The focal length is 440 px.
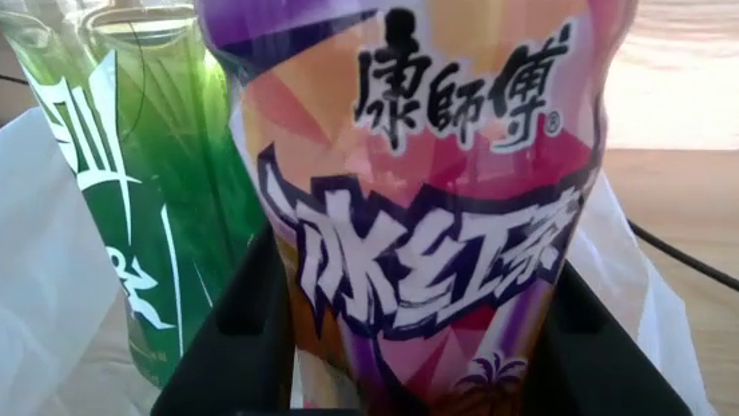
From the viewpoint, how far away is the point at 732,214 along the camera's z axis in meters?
0.296

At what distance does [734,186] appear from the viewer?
0.333 metres

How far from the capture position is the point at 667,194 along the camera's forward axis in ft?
1.068

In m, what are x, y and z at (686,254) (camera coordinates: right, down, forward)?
(0.183, 0.027, 0.253)

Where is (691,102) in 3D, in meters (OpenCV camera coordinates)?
(0.279, -0.091, 0.382)

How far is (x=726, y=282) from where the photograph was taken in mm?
233

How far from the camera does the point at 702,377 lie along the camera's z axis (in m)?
0.182

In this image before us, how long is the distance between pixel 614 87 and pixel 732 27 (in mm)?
90

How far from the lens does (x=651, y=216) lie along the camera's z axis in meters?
0.299

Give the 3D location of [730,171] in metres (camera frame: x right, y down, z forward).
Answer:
(0.291, -0.029, 0.354)

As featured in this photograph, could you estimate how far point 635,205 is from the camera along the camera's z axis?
313 mm

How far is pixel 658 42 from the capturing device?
1.194 feet

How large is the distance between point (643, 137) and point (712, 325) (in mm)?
242

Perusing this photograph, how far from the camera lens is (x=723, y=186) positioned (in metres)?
0.334
